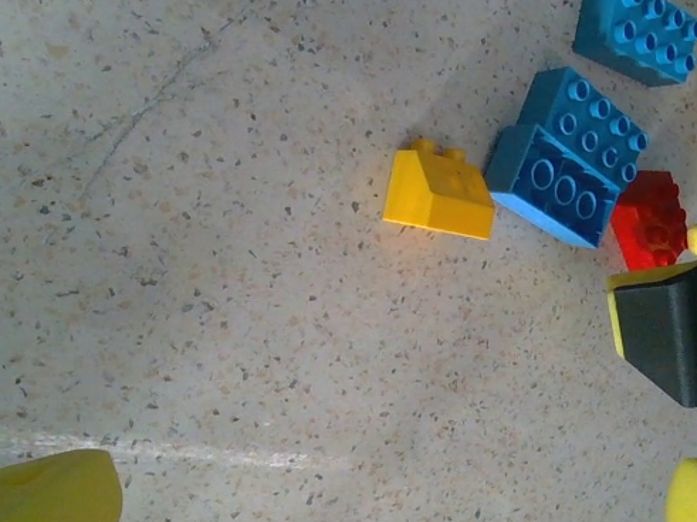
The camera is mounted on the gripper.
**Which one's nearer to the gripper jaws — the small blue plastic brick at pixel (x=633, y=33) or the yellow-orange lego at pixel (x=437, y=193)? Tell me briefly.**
The answer is the yellow-orange lego.

